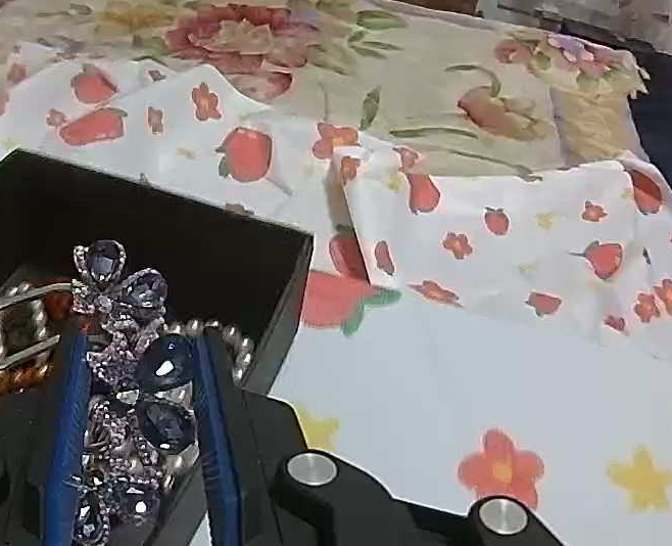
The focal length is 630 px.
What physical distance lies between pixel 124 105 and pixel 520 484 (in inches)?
24.67

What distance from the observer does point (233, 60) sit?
98.3cm

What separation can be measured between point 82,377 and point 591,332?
0.56m

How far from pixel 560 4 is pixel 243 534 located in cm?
204.1

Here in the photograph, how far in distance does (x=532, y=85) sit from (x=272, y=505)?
3.565 feet

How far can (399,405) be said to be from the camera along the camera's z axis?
24.1 centimetres

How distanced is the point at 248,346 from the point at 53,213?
9.6cm

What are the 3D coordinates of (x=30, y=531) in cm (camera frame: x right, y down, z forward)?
(-3.6, 3.4, 6.8)

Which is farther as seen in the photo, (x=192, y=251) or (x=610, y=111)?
(x=610, y=111)

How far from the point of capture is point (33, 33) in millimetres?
914

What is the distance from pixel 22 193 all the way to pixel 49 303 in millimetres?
49

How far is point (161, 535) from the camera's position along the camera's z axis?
0.14 meters

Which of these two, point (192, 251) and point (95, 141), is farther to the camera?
point (95, 141)

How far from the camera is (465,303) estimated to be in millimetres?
617

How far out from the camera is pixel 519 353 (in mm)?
267

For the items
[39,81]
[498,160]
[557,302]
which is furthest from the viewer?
[498,160]

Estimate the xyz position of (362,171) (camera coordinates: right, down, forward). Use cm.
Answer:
(2.9, -10.4, 65.4)

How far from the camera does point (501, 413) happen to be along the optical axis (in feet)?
0.80

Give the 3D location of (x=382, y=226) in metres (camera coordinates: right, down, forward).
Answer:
(0.048, -0.046, 0.647)

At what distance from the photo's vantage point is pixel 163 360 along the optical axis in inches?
4.54

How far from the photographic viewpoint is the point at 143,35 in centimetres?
101.3

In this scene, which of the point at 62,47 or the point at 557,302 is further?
the point at 62,47

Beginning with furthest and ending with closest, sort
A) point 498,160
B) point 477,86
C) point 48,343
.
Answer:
point 477,86 > point 498,160 > point 48,343
